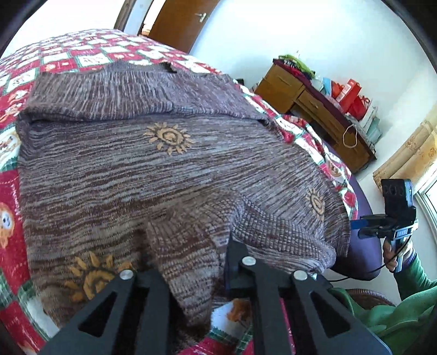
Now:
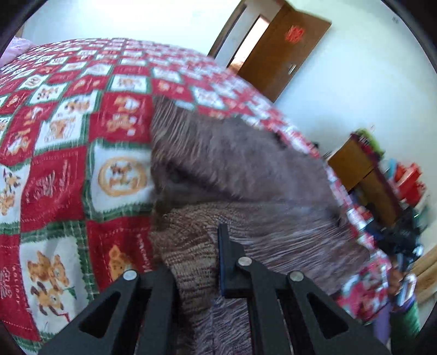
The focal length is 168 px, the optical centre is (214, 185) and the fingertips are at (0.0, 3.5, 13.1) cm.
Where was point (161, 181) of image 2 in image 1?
[21, 132]
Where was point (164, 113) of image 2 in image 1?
[39, 84]
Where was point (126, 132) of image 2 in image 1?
[13, 116]
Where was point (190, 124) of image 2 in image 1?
[62, 82]
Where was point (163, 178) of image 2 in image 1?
[22, 129]
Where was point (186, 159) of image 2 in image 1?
[47, 107]
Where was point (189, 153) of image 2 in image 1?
[54, 103]
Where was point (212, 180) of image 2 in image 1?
[73, 113]
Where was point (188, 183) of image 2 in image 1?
[50, 125]
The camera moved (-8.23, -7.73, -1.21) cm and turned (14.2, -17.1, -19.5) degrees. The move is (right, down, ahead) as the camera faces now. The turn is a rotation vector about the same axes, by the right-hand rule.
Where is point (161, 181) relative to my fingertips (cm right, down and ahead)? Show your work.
In image 1: (21, 132)
Lens distortion: too large to triangulate
Depth ≈ 15.3 cm
Right of the camera ≈ -5.0 cm
Down from the camera ≈ -0.4 cm
Offset = (right, down, depth) − fingertips = (-5.0, -0.4, 15.3) − (0.0, 3.5, 13.1) = (-5.0, -3.9, 2.2) cm
Would closing now pinch that exact spot? no
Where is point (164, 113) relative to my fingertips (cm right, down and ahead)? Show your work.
In image 1: (39, 84)
Lens distortion: too large to triangulate
Depth ≈ 22.5 cm
Right of the camera ≈ -7.4 cm
Down from the camera ≈ -10.7 cm
Offset = (right, down, depth) − fingertips = (-7.4, -10.7, 22.5) − (0.0, 3.5, 13.1) = (-7.4, -14.2, 9.4) cm
Would closing now pinch that exact spot? no
